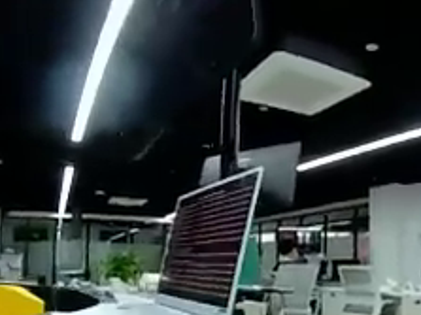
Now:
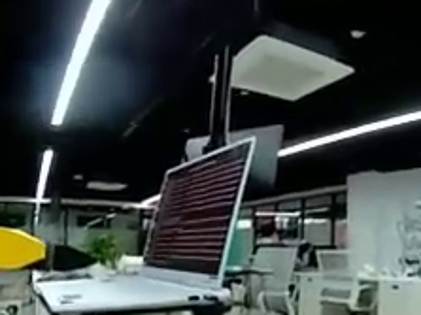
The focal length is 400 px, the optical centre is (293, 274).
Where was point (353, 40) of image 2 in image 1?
[369, 53]
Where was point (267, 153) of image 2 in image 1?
[285, 169]
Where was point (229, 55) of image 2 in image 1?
[237, 78]
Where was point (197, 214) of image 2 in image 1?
[206, 247]
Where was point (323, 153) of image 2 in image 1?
[344, 167]
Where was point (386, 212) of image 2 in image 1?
[408, 224]
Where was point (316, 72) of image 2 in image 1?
[333, 87]
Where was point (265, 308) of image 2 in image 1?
out of view
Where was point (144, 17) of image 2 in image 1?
[152, 42]
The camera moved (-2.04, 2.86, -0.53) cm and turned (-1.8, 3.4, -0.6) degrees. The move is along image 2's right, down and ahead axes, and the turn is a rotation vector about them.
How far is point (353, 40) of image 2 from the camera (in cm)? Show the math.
Same point in image 1: (369, 53)
Lens distortion: too large to triangulate
Depth ≈ 273.3 cm
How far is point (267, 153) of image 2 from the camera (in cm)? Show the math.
Same point in image 1: (285, 169)
Lens distortion: too large to triangulate
Depth ≈ 186.3 cm
